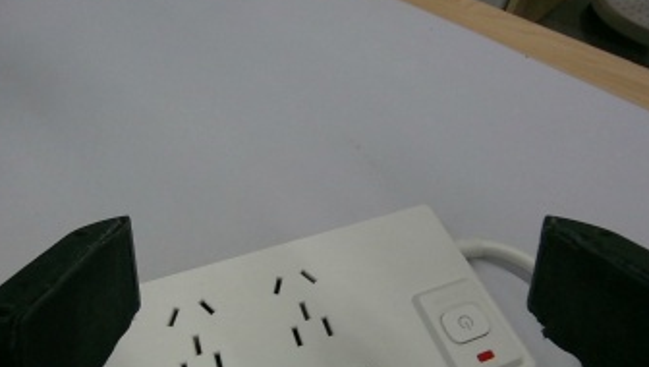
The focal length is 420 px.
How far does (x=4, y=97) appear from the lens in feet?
0.897

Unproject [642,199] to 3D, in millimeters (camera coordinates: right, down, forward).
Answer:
(181, 10, 251)

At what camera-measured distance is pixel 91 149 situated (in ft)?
0.815

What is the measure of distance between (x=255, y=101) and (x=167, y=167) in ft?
0.259

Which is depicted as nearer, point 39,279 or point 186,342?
point 39,279

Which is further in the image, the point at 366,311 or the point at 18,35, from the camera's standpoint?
the point at 18,35

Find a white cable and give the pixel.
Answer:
(505, 254)

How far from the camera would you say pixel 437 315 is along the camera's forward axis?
0.167 m

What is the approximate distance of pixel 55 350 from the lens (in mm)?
60

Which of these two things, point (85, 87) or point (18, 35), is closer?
point (85, 87)

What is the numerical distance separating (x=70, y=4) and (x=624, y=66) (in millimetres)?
483

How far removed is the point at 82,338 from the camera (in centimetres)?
6.8

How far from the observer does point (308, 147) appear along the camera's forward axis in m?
0.262

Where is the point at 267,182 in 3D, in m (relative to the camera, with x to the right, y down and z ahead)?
(-0.033, 0.000, 0.241)

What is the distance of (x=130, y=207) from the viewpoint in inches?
8.74

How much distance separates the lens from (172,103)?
0.921 feet

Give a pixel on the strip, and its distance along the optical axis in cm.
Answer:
(311, 338), 15.9 cm

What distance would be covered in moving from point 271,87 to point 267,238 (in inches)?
4.99

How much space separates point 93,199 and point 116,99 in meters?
0.089
